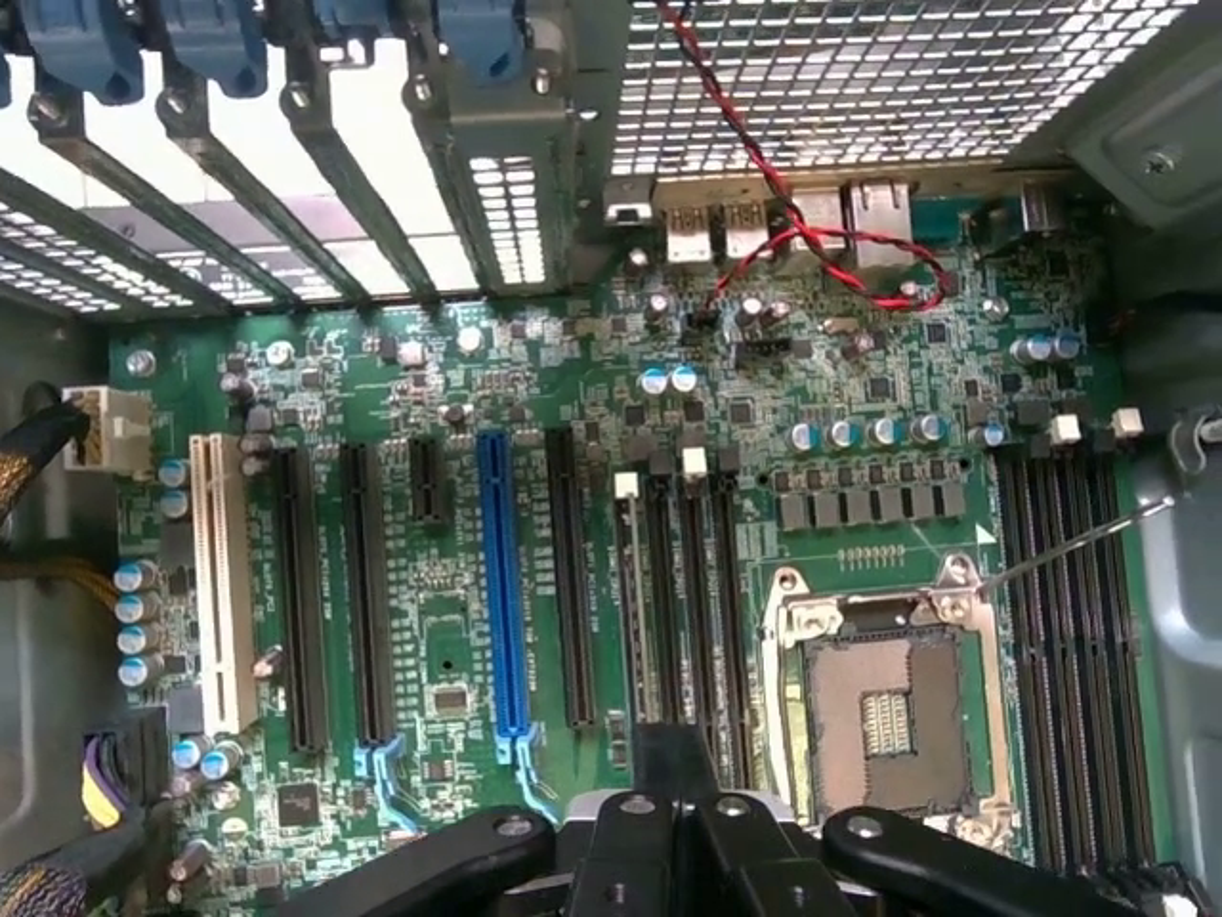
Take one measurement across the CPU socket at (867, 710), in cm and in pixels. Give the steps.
Actual span ~ 7.8 cm
Edges: (766, 718), (1004, 700)
Span in pixels = sqrt((1004 - 766)**2 + (718 - 700)**2) = 239 px
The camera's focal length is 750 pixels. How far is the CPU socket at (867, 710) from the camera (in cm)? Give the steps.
Depth = focal length * actual span / span in pixels = 750 * 7.8 / 239 = 24.5 cm
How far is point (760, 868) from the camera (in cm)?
8.2
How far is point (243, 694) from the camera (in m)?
0.217
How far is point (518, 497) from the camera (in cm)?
23.5
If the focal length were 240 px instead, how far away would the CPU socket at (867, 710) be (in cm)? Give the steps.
Depth = focal length * actual span / span in pixels = 240 * 7.8 / 239 = 7.8 cm
